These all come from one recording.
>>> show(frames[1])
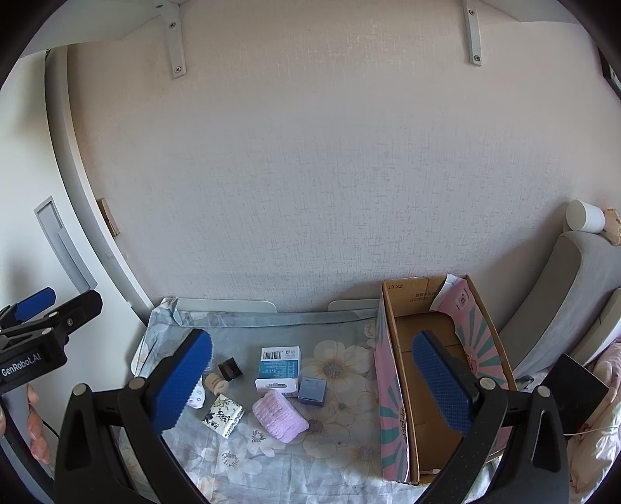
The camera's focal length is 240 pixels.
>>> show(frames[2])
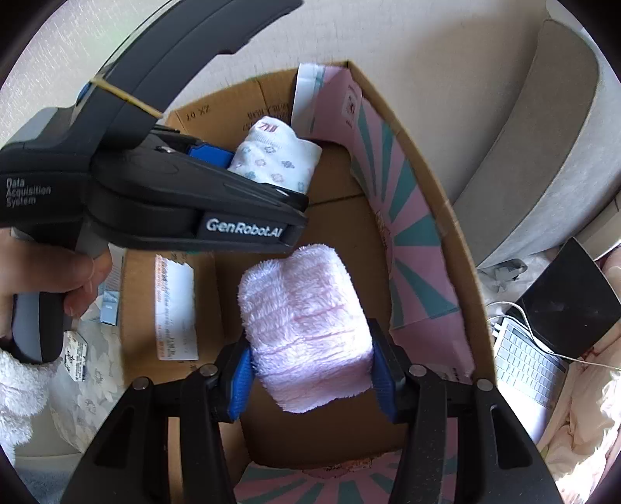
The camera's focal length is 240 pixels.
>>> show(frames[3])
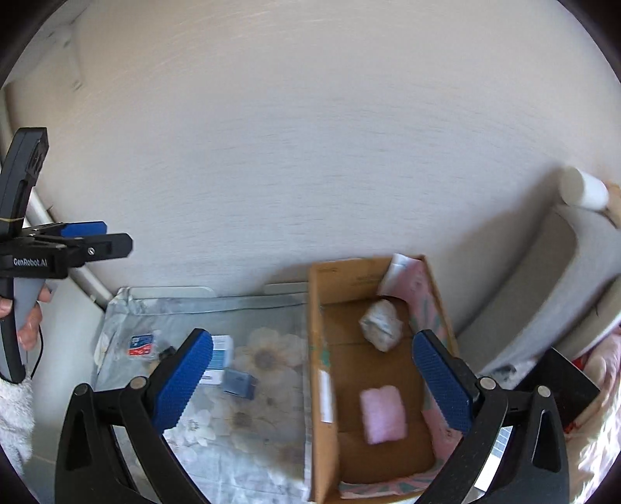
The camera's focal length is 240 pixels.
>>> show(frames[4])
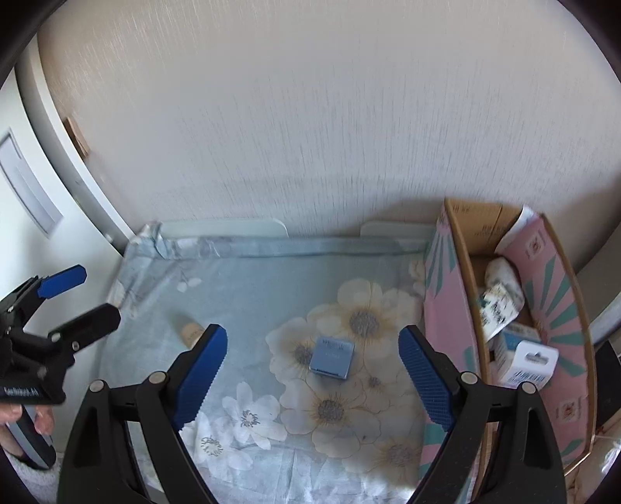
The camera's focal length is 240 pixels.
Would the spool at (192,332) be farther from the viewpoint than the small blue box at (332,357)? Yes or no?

Yes.

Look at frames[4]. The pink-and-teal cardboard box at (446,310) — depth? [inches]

Maybe 7.0 in.

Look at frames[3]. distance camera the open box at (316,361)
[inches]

About 9.3 in.

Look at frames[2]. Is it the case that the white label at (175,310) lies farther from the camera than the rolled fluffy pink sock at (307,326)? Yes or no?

Yes.

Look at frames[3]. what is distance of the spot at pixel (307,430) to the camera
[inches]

It's roughly 9.7 in from the lens.

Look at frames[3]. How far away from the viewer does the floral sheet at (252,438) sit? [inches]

Approximately 9.7 in.

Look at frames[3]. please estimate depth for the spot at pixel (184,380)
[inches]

It's roughly 3.0 in from the lens.

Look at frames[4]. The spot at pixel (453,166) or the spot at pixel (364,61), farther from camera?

The spot at pixel (453,166), I'd say.

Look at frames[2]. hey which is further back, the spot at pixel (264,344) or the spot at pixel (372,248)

The spot at pixel (372,248) is further away.

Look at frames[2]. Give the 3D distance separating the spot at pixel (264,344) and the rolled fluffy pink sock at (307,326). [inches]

That's roughly 0.8 in.

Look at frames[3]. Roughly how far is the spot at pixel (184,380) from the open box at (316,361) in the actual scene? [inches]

Approximately 7.1 in.

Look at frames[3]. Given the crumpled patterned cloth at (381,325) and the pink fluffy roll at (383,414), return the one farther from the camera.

My answer is the crumpled patterned cloth.

